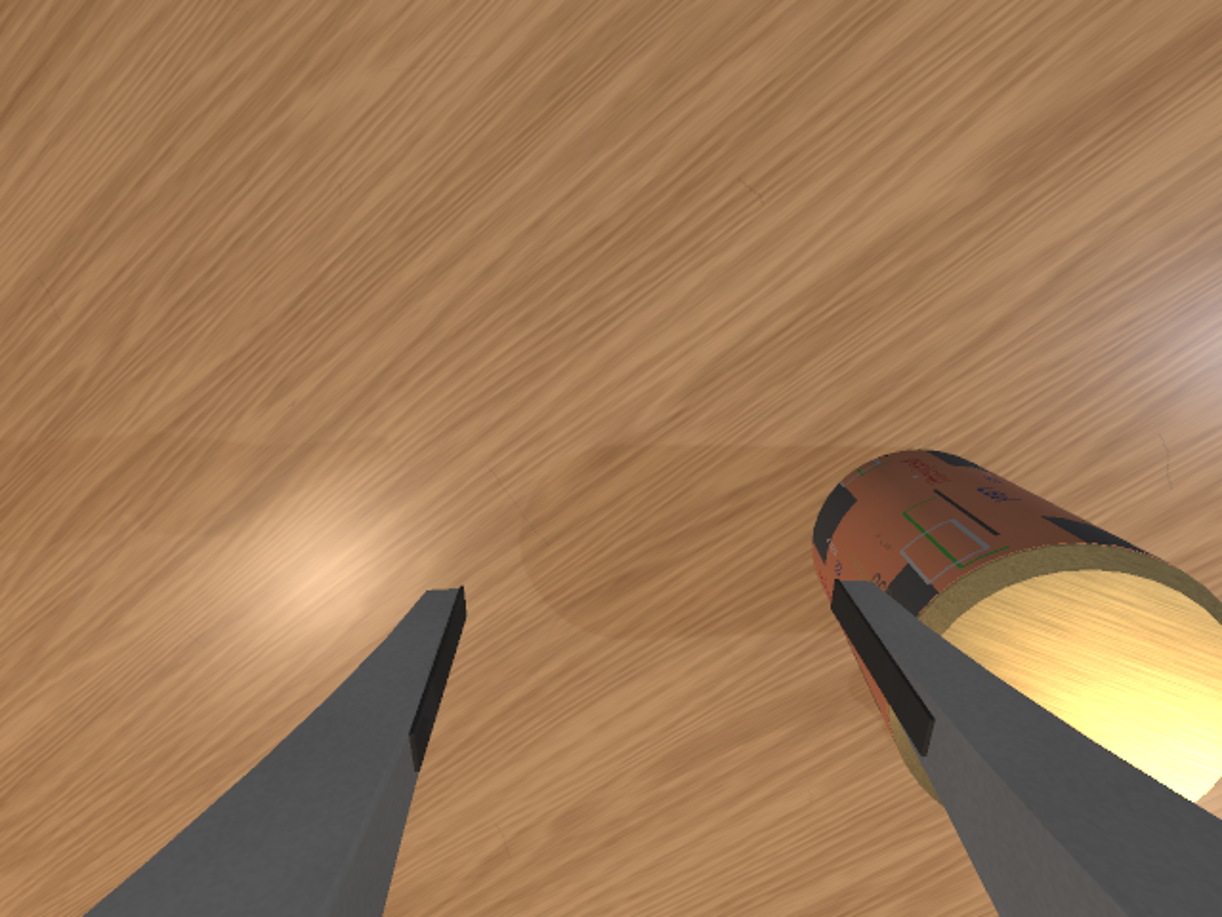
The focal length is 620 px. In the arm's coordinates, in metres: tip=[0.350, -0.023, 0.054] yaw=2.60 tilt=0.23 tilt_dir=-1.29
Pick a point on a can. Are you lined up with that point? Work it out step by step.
Can: at (1037, 608)
Spot straight below the gripper: (678, 445)
Offset right in the picture ≈ 0.079 m
Offset up in the picture ≈ -0.012 m
Picture right, in the arm's axes = (cos(yaw), sin(yaw)) = (cos(2.60), sin(2.60)) = (-0.857, 0.516)
Picture up, in the arm's axes = (-sin(yaw), cos(yaw)) = (-0.516, -0.857)
Move = offset right × picture right + offset up × picture up = 0.079 × (-0.857, 0.516) + (-0.012) × (-0.516, -0.857) = (-0.062, 0.051) m
New position = tip + move = (0.350, -0.023) + (-0.062, 0.051) = (0.288, 0.028) m
Length of the move = √((-0.062)² + 0.051²) = 0.080 m
Lined up (within 0.02 m)? 0.080 ≥ 0.02, so no
